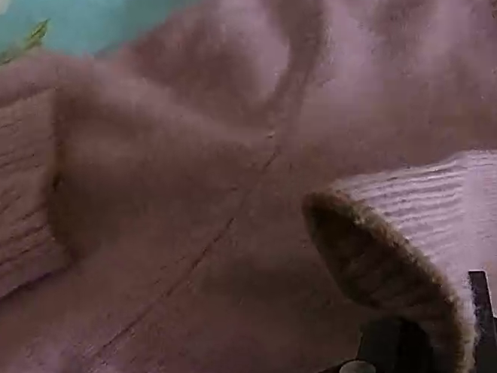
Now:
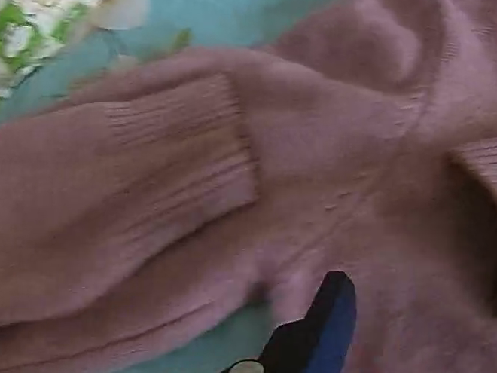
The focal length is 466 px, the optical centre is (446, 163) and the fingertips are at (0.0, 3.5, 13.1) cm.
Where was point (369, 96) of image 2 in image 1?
[215, 126]
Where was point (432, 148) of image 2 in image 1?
[284, 198]
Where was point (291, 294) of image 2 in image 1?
out of view
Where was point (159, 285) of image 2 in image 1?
out of view
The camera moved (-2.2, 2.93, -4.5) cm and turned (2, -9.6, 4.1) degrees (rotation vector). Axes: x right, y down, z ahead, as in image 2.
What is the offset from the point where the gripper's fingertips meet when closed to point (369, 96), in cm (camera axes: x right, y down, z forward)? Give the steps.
Same point in image 1: (215, 126)
Lens distortion: too large to triangulate
Depth by eye ≈ 20.7 cm
Right of the camera = (x - centre x) × depth / focal length = (369 - 446) × 20.7 / 466 = -3.4 cm
Down from the camera = (y - centre y) × depth / focal length = (96 - 163) × 20.7 / 466 = -3.0 cm
From the fingertips = (right, down, depth) - fingertips = (-3.4, -3.0, 20.7) - (0.0, 3.5, 13.1) = (-3.4, -6.5, 7.6) cm
Would the fingertips close on that exact spot? no
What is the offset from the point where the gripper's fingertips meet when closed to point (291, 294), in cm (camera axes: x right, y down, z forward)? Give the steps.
Same point in image 1: out of view, so can't triangulate
Depth by eye ≈ 15.3 cm
Right of the camera ≈ -5.4 cm
Down from the camera ≈ 4.6 cm
From the fingertips = (right, down, depth) - fingertips = (-5.4, 4.6, 15.3) - (0.0, 3.5, 13.1) = (-5.4, 1.1, 2.2) cm
Would the fingertips close on that exact spot? no
